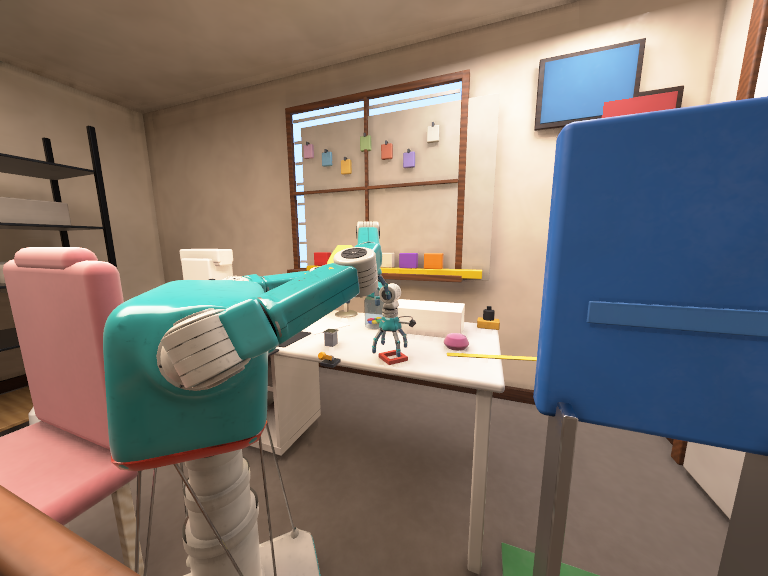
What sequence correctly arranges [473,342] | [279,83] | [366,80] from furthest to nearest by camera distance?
1. [279,83]
2. [366,80]
3. [473,342]

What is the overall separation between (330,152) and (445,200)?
1055mm

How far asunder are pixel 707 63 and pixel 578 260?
6.788ft

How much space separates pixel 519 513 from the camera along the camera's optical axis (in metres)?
1.26

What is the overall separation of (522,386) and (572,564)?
3.900 feet

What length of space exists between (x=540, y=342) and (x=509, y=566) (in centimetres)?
98.9

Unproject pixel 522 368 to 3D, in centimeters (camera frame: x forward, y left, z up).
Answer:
(213.7, -107.5, -62.5)

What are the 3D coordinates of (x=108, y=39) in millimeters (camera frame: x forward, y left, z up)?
(2002, 2005, 1808)

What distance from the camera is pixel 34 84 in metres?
2.40

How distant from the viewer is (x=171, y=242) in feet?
10.85

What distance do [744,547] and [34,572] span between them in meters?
1.18

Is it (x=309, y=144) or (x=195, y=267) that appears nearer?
(x=195, y=267)

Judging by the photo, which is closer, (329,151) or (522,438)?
(522,438)

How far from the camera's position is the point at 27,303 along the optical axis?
0.91m

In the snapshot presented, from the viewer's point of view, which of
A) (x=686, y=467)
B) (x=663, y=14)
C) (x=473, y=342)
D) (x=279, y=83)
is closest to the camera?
(x=473, y=342)

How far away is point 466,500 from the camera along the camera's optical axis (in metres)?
1.33

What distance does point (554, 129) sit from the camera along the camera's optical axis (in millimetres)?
1837

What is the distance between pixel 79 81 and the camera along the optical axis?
2516 millimetres

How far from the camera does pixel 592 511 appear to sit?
127.2 cm

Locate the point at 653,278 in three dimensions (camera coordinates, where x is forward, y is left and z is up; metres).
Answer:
(0.564, -0.552, 0.019)

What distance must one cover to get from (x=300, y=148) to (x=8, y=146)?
2.38m

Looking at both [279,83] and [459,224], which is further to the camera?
[279,83]

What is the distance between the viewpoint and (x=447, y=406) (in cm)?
209.4
